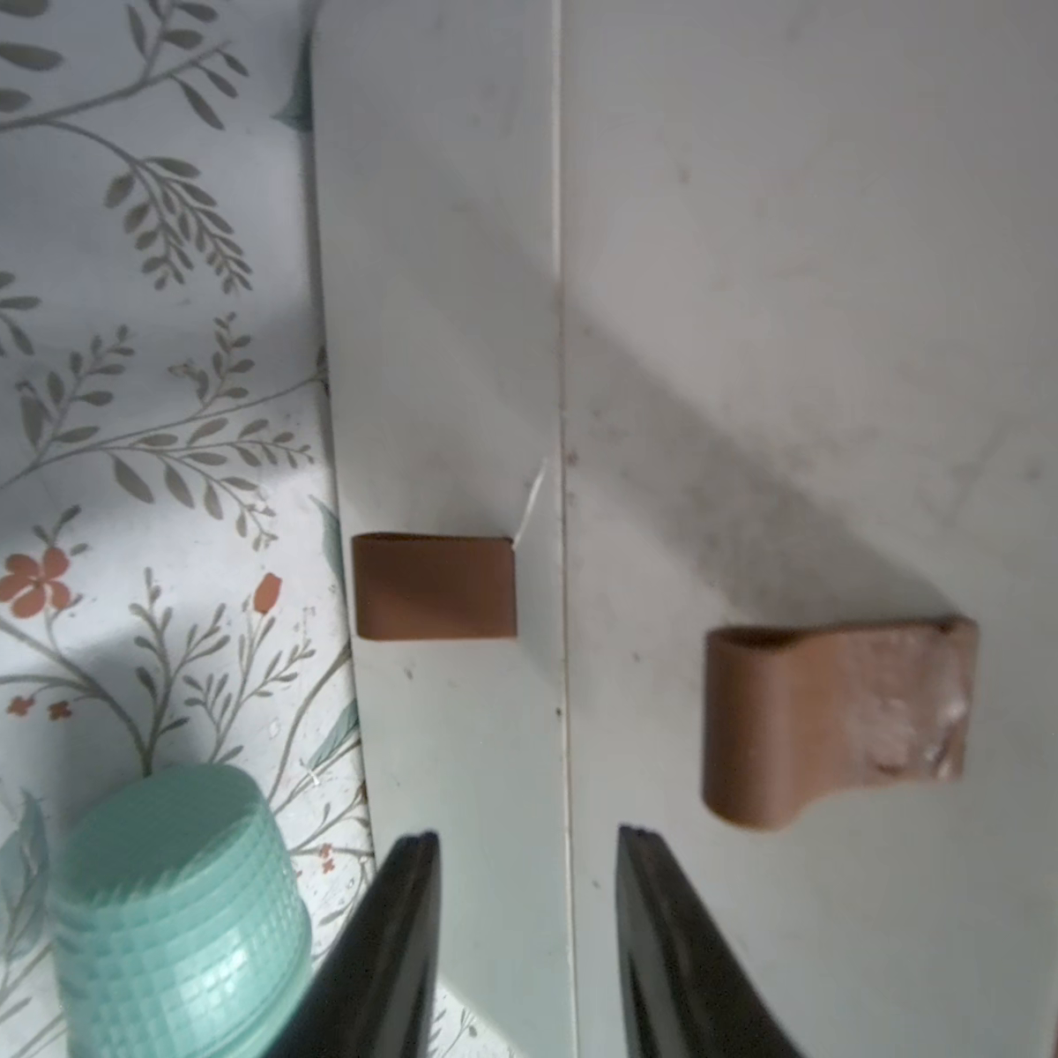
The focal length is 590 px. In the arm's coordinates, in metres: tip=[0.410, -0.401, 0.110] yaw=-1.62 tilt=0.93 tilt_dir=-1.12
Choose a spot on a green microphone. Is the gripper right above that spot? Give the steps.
Green microphone: pixel (177, 906)
Going straight down, the gripper lands at: (254, 718)
Error right in the picture ≈ -0.032 m
Error up in the picture ≈ -0.013 m
Picture right, in the arm's axes = (cos(yaw), sin(yaw)) = (cos(-1.62), sin(-1.62)) = (-0.049, -0.999)
Picture up, in the arm's axes = (-sin(yaw), cos(yaw)) = (0.999, -0.049)
Move = error right × picture right + error up × picture up = -0.032 × (-0.049, -0.999) + (-0.013) × (0.999, -0.049) = (-0.011, 0.033) m
New position = tip + move = (0.410, -0.401) + (-0.011, 0.033) = (0.399, -0.368) m
Length of the move = √((-0.011)² + 0.033²) = 0.035 m
Lined up (within 0.02 m)? 0.035 ≥ 0.02, so no
